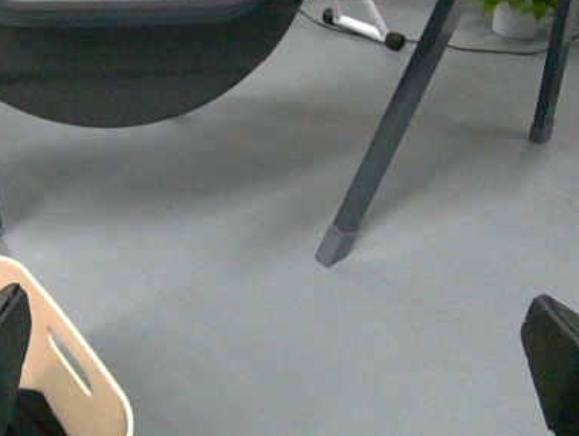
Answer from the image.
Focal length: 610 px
### Estimate the camera's range to the spot at pixel <11, 341>.
[1] 8.9 cm
[2] 4.4 cm
[3] 1.0 cm
[4] 2.1 cm
[1]

### Please tell me the depth of the spot at pixel <20, 16> as seen from the camera.
[1] 127.5 cm
[2] 61.2 cm
[3] 29.4 cm
[4] 14.1 cm
[2]

### Looking at this photo, what's the depth of the spot at pixel <364, 173>?
[1] 420.5 cm
[2] 199.5 cm
[3] 886.2 cm
[4] 94.7 cm
[4]

### the spot at pixel <543, 159> or the spot at pixel <16, 219> nearer to camera
[1] the spot at pixel <543, 159>
[2] the spot at pixel <16, 219>
[2]

### What's the range from the camera to the spot at pixel <338, 291>?
[1] 193.0 cm
[2] 42.7 cm
[3] 90.8 cm
[3]

### Please report the distance between the lens and the spot at pixel <376, 253>.
[1] 64.0 cm
[2] 156.3 cm
[3] 41.0 cm
[4] 100.0 cm
[4]

